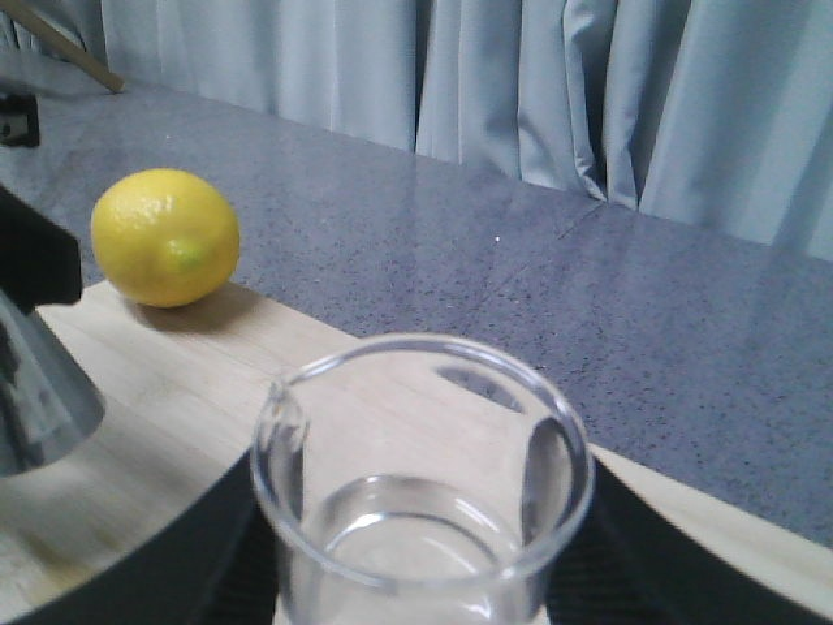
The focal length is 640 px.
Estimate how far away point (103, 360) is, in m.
0.280
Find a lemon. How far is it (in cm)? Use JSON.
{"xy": [163, 228], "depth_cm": 28.0}
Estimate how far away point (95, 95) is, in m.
0.750
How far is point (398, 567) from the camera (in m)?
0.125
